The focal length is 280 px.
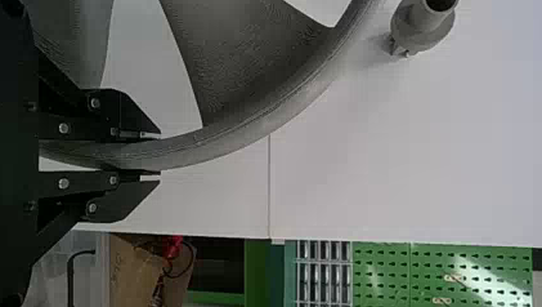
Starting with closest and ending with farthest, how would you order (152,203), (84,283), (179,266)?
(152,203), (84,283), (179,266)

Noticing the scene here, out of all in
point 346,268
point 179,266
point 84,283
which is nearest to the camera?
point 84,283

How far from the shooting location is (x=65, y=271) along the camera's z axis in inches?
30.80

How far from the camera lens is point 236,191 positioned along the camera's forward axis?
1.415 feet

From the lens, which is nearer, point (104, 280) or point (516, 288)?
point (104, 280)

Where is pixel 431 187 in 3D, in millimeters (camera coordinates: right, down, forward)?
(234, 50, 400)

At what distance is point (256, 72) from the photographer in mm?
149

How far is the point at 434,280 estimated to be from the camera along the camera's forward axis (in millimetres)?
1189

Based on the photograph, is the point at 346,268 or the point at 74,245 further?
the point at 346,268

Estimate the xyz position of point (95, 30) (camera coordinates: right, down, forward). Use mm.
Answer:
(-102, -71, 161)

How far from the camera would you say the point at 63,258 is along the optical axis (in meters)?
0.783

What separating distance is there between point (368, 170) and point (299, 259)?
0.806m

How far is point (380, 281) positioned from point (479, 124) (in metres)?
1.037

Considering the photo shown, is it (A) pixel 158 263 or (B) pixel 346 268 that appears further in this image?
(B) pixel 346 268

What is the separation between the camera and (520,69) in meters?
0.393

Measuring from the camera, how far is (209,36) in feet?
0.489

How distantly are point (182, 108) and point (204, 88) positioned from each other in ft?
1.036

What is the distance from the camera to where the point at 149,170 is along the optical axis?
0.457 feet

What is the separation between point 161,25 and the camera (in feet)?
1.509

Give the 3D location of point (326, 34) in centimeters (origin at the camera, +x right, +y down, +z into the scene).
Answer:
(3.0, -6.4, 14.8)

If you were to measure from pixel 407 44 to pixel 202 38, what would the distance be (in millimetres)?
298

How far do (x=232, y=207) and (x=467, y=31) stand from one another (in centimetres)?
43.6

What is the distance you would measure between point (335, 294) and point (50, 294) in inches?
37.19
